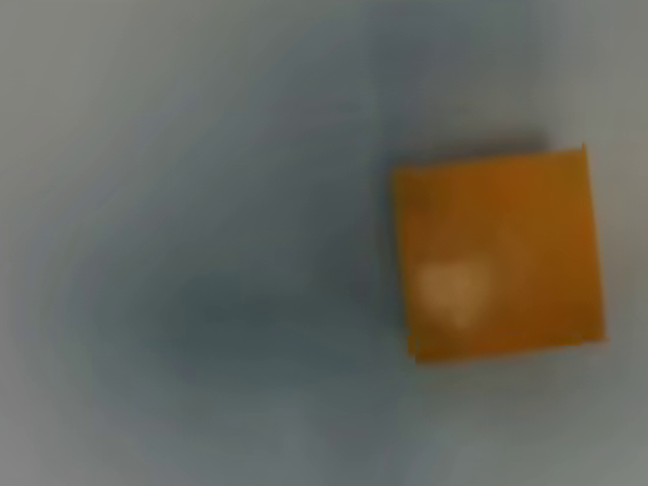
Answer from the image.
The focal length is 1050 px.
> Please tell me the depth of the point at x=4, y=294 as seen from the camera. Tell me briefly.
Its depth is about 260 mm.
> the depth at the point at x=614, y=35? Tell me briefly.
252 mm.
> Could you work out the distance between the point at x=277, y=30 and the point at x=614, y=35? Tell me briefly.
80 mm or so.
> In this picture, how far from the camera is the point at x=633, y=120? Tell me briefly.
Somewhere near 252 mm.
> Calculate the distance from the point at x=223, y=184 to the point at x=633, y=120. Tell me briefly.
99 mm
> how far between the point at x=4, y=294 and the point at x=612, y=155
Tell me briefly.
Looks like 150 mm.
